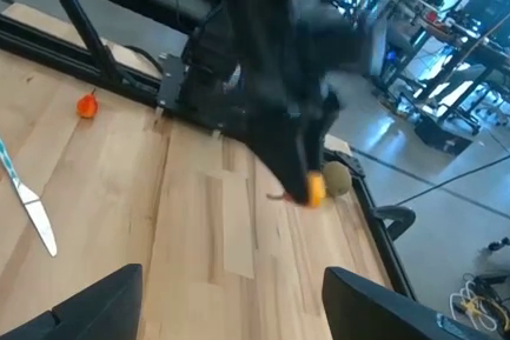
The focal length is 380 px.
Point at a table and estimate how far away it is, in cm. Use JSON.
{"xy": [185, 271], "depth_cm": 45.1}
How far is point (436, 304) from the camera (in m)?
2.13
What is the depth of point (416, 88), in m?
4.21
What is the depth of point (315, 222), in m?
0.63
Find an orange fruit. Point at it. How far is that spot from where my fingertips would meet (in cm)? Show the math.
Where the fingertips would meet: pixel (241, 279), depth ≈ 10.9 cm
Orange fruit: pixel (313, 190), depth ≈ 33.0 cm
Ahead = object depth - fingertip depth = 33.0 - 10.9 = 22.1 cm
Right of the fingertips ≈ 8.4 cm
Down from the fingertips ≈ -4.0 cm
Straight-line distance = sqrt(ahead^2 + right^2 + down^2) = sqrt(22.1^2 + 8.4^2 + (-4.0)^2) = 24.0 cm
